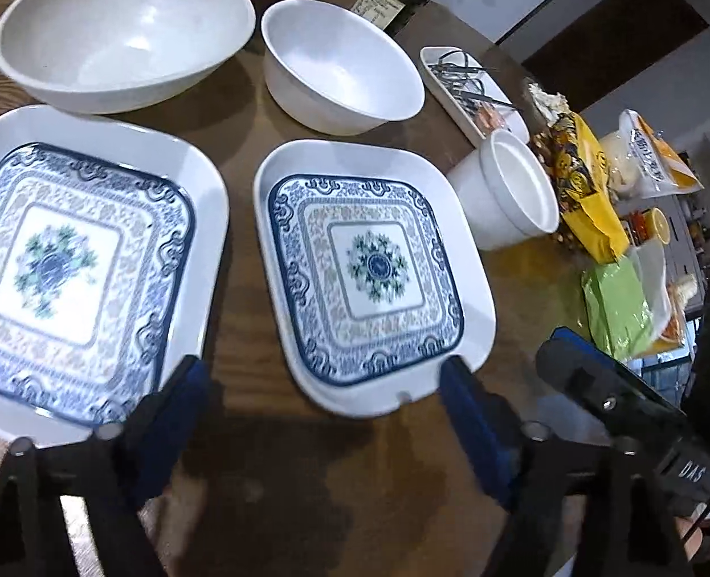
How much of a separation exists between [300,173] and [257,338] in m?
0.093

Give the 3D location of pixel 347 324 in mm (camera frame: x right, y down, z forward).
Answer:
(-3, 18, 176)

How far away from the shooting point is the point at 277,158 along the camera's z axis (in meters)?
0.165

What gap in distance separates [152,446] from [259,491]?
8.4 centimetres

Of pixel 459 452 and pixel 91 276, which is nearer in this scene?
pixel 91 276

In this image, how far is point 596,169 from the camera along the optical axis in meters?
0.331

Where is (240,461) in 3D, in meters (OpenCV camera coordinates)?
(-0.049, 0.076, 0.134)

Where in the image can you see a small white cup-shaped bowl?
(510, 191)

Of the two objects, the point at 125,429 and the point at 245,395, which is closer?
the point at 125,429

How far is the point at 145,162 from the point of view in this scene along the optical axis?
135 millimetres

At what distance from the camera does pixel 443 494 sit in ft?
0.603

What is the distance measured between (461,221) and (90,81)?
0.251 m

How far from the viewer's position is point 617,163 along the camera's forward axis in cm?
38.7

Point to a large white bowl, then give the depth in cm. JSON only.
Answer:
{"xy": [122, 32], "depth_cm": 13.3}

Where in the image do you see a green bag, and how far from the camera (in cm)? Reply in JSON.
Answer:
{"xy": [618, 311], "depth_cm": 31.4}

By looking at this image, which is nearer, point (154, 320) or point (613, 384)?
point (613, 384)

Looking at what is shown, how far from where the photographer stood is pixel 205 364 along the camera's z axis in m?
0.138

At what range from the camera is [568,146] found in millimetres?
312

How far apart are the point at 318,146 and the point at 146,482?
17.5 cm

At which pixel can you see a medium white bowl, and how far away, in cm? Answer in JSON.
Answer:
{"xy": [339, 66], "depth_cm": 22.1}

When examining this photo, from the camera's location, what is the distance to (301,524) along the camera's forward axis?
13.8cm
